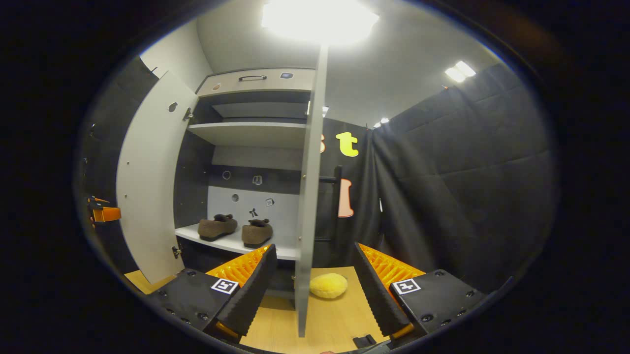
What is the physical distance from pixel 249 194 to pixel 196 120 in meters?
0.464

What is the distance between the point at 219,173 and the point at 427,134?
1247 millimetres

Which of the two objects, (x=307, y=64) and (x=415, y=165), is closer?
(x=307, y=64)

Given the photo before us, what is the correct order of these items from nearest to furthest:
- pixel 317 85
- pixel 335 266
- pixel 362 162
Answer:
pixel 317 85 < pixel 335 266 < pixel 362 162

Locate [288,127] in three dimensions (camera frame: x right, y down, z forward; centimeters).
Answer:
(-8.7, -19.8, 48.7)

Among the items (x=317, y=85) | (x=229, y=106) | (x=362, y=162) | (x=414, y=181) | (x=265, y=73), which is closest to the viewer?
(x=317, y=85)

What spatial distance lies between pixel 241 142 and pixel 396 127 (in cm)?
115.0

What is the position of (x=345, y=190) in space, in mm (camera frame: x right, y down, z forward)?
(233, 88, 1205)

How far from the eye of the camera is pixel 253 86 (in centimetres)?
45.9

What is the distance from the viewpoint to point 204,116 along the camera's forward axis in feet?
1.702

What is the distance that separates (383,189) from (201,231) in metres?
1.231

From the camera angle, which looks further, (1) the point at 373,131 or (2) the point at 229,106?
(1) the point at 373,131

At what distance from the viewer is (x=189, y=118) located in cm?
42.2

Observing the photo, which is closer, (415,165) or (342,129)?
(415,165)

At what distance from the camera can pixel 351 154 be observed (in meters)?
1.316

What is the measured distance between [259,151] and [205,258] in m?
0.663

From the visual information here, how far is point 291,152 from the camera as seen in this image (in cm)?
74.8

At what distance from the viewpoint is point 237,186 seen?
70.3 cm

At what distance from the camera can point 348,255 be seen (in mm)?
1112

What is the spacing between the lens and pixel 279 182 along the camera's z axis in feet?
2.392

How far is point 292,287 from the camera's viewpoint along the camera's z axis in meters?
0.447

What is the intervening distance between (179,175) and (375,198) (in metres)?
1.309

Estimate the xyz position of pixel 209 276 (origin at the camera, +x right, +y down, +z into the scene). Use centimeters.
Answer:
(-6.8, 7.0, 6.6)
